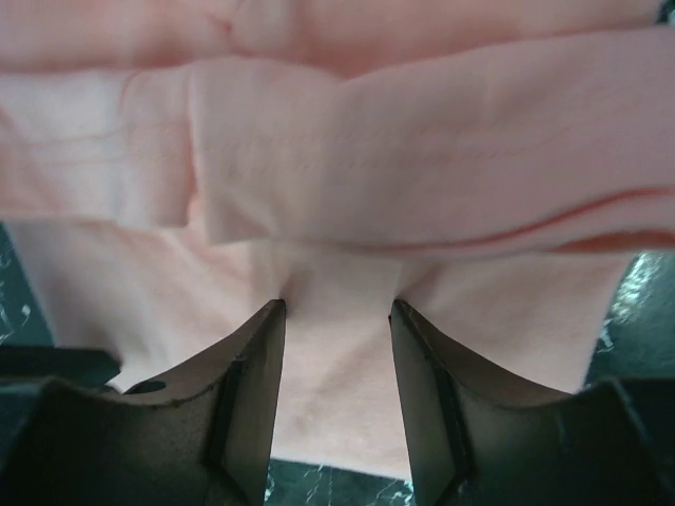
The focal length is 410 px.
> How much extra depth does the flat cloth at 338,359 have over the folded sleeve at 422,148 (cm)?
5 centimeters
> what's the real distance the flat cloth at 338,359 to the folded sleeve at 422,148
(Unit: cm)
9 centimeters
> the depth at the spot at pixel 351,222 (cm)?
12 centimeters
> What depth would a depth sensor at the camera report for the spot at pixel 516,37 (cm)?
10 centimeters
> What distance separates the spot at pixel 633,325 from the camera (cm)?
14 centimeters
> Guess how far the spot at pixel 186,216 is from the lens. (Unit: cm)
12 centimeters
